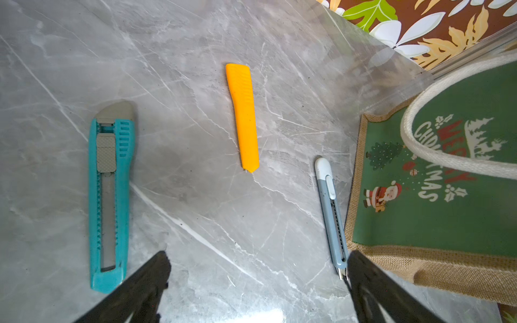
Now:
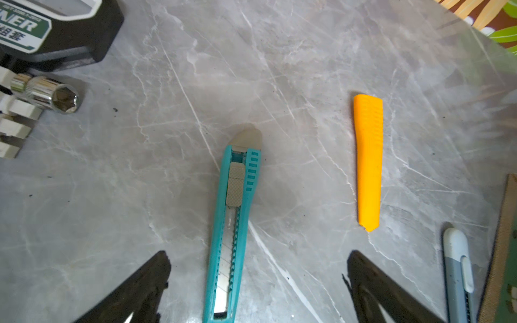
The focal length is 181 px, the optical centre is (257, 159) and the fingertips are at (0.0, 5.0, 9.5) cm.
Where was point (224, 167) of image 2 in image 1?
[91, 139]
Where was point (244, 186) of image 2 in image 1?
[117, 153]
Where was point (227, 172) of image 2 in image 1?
[94, 143]
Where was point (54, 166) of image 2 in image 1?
out of view
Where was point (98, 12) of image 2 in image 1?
out of view
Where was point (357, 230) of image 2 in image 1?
[243, 173]
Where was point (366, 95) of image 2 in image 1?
[234, 64]
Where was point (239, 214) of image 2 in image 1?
[116, 179]
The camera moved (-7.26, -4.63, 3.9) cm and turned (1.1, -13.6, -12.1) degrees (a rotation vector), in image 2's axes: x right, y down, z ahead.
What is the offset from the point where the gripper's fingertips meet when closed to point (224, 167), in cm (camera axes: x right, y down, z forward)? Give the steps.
In image 1: (91, 139)
Lens distortion: small
With the camera's turn undone = (91, 139) rotated by (-1.1, 13.6, 12.1) degrees = (163, 120)
Shift in x = 163 − 224 = -61 px
Pixels from centre = 163 − 257 = -94 px
Depth = (focal length × move right − pixels from centre × move ahead) ÷ shift = (181 × (-7.26) − (-94) × 3.9) ÷ (-61) = (-1314.06 − (-366.6)) ÷ (-61) = -947.46 ÷ (-61) = 15.5 cm
Right of the camera = (x − centre x) × depth ÷ focal length = (224 − 257) × 15.5 ÷ 181 = -2.8 cm
Down from the camera = (y − centre y) × depth ÷ focal length = (167 − 159) × 15.5 ÷ 181 = 0.7 cm
Offset = (right, down, depth) − fingertips = (-2.8, 0.7, 15.5) − (0.0, 5.0, 9.5) = (-2.8, -4.3, 6.0) cm
Between the fingers? no
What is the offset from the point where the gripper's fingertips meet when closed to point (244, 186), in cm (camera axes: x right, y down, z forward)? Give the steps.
In image 1: (117, 153)
Lens distortion: small
With the camera's turn undone = (117, 153) rotated by (-1.1, 13.6, 12.1) degrees = (179, 136)
Shift in x = 179 − 244 = -65 px
Pixels from centre = 179 − 257 = -78 px
Depth = (focal length × move right − pixels from centre × move ahead) ÷ shift = (181 × (-7.26) − (-78) × 3.9) ÷ (-65) = (-1314.06 − (-304.2)) ÷ (-65) = -1009.86 ÷ (-65) = 15.5 cm
Right of the camera = (x − centre x) × depth ÷ focal length = (244 − 257) × 15.5 ÷ 181 = -1.1 cm
Down from the camera = (y − centre y) × depth ÷ focal length = (186 − 159) × 15.5 ÷ 181 = 2.3 cm
Offset = (right, down, depth) − fingertips = (-1.1, 2.3, 15.5) − (0.0, 5.0, 9.5) = (-1.1, -2.7, 6.0) cm
Between the fingers? no
